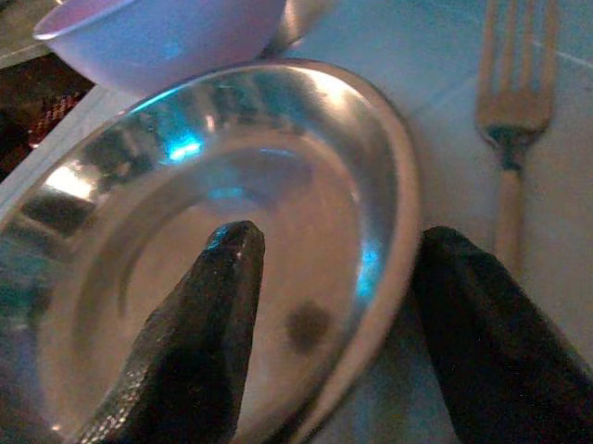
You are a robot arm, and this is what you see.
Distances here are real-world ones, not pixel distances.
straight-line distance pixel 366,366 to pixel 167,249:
121 millimeters
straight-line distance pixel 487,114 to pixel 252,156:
94 millimeters
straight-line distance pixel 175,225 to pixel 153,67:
72 millimeters
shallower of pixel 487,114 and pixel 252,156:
Pixel 487,114
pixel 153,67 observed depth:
169 millimeters
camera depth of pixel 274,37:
223 millimeters
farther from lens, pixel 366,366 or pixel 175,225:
Pixel 175,225
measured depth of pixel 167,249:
167 millimeters
